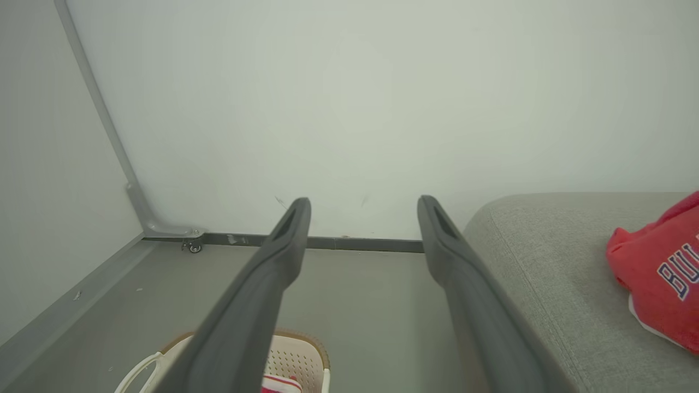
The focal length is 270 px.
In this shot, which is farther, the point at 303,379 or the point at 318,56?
the point at 318,56

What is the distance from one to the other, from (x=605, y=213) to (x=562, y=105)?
1.118 feet

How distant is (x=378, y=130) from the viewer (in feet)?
2.256

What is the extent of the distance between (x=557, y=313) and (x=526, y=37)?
1.775 ft

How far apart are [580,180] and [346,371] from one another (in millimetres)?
716

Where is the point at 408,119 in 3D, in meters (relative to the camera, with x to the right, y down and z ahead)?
(0.147, -0.183, 0.664)

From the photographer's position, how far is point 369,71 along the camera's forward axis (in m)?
0.626

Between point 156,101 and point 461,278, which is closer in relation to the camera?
point 461,278

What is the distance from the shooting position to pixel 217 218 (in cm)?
90.9

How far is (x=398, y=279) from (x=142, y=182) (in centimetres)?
86.7

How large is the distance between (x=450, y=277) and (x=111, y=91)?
1021mm

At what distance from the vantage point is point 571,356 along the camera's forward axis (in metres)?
0.233

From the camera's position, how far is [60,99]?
2.179 feet

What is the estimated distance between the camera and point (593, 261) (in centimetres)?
29.1

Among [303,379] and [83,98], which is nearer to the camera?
[303,379]

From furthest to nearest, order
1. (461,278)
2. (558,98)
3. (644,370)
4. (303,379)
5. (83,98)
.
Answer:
(83,98) > (558,98) > (303,379) > (644,370) > (461,278)

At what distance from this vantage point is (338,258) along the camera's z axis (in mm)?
857

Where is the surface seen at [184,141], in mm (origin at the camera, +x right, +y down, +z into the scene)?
(-475, -156, 790)

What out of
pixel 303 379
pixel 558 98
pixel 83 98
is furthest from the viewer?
pixel 83 98

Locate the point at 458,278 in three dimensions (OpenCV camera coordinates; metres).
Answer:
(0.031, 0.023, 0.076)

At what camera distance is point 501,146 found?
65.8 centimetres

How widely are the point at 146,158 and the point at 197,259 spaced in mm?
356

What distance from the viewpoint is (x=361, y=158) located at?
73.2 cm
